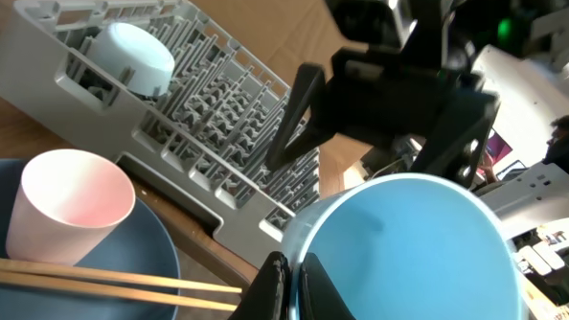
**Question:** Given the spot at [58, 106] and the spot at [478, 218], return the one farther from the camera.
**Answer:** spot at [58, 106]

**Question:** Say whether the spot at [431, 181] is located less than 2 inches from the camera that shot this. Reply YES or NO.
**Answer:** NO

**Question:** What is the distance between the spot at [221, 4] and the spot at [431, 181], measured point to point, in inches? Roughly is fine. Leave out the unit.
**Answer:** 34

**Question:** Compute the depth of the spot at [221, 4] in camera coordinates. Give it in inches. Roughly is fine. Leave out the unit.
**Answer:** 33

**Question:** The spot at [209, 170]: how much farther than the spot at [56, 265], in inches? Roughly is fine. Leave out the unit.
**Answer:** 6

**Question:** Give me the range from the camera to the spot at [2, 91]. Give it in inches. Roughly is fine. Leave out the unit.
**Answer:** 14

**Question:** Could you tell me how far apart the spot at [2, 91] and the spot at [209, 170] really are, in inches? Roughly is fine. Leave out the unit.
**Answer:** 9

